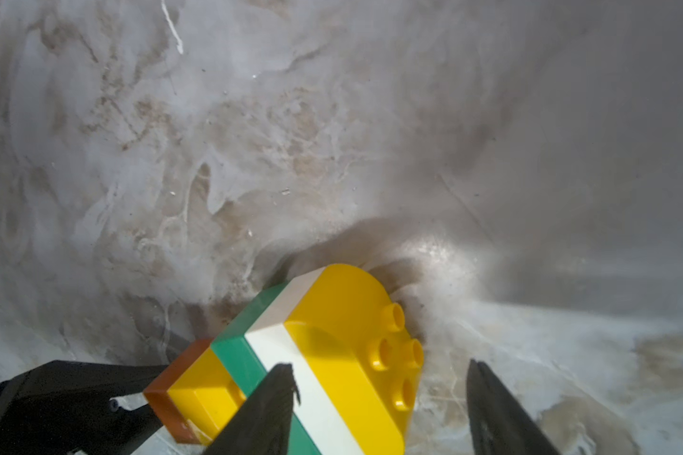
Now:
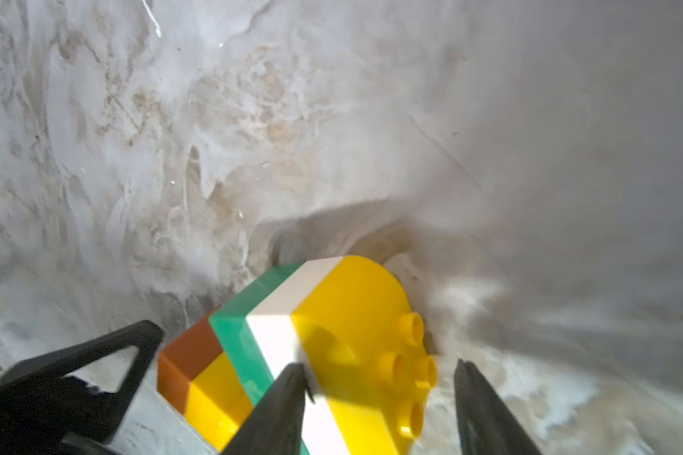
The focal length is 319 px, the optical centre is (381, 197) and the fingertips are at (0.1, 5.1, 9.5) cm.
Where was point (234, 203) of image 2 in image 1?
[244, 222]
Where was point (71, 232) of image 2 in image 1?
[24, 225]
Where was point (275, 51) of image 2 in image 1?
[314, 95]
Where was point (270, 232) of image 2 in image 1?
[281, 253]
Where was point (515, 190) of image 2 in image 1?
[519, 246]
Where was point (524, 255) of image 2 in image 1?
[519, 295]
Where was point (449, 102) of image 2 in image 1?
[475, 169]
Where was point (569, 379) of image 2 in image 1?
[540, 391]
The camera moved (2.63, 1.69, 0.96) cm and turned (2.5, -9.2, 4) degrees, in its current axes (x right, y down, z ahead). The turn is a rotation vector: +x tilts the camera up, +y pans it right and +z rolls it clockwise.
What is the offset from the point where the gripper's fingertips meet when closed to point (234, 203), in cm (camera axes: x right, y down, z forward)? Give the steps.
Match in image 1: (244, 222)
Lens distortion: small
Without the rotation = (244, 222) rotated by (-2.5, 9.2, -4) degrees = (303, 242)
Shift in x = 303 - 234 = 69 px
Pixels from centre = 303 - 381 = -78 px
Depth = (focal length * move right - pixels from centre * move ahead) / shift = (319 * 2.63 - (-78) * 0.96) / 69 = (838.97 - (-74.88)) / 69 = 913.85 / 69 = 13.2 cm
Right of the camera = (x - centre x) * depth / focal length = (234 - 381) * 13.2 / 319 = -6.1 cm
Down from the camera = (y - centre y) * depth / focal length = (203 - 197) * 13.2 / 319 = 0.2 cm
Offset = (right, down, depth) - fingertips = (-6.1, 0.2, 13.2) - (0.1, 5.1, 9.5) = (-6.2, -4.9, 3.7) cm
Between the fingers? no
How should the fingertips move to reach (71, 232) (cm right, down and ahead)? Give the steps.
Match in image 1: (24, 225)
Lens distortion: small
Without the rotation = (24, 225) rotated by (-2.5, 9.2, -4) degrees = (124, 254)
Shift in x = 124 - 71 = 53 px
Pixels from centre = 124 - 381 = -257 px
Depth = (focal length * move right - pixels from centre * move ahead) / shift = (319 * 2.63 - (-257) * 0.96) / 53 = (838.97 - (-246.72)) / 53 = 1085.69 / 53 = 20.5 cm
Right of the camera ≈ -19.9 cm
Down from the camera ≈ 2.1 cm
Offset = (right, down, depth) - fingertips = (-19.9, 2.1, 20.5) - (0.1, 5.1, 9.5) = (-20.0, -3.0, 11.0) cm
Between the fingers? no
